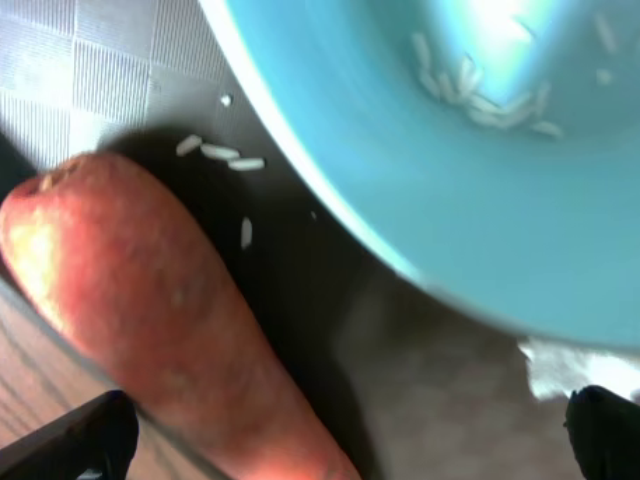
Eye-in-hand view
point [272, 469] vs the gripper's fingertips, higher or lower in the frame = lower
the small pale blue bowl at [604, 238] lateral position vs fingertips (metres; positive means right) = 0.041
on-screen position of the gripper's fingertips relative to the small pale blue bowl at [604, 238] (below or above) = below
